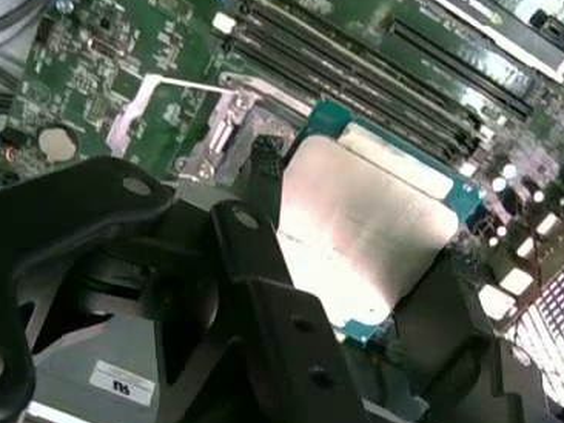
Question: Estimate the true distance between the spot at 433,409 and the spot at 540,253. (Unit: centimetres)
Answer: 26.2 cm

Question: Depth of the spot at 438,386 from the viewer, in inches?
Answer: 4.9 in

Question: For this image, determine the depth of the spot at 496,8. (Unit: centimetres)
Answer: 24.8 cm

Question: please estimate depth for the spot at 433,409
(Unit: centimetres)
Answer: 12.1 cm

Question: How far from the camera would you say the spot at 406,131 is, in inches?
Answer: 13.4 in

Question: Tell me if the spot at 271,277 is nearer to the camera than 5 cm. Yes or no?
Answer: No

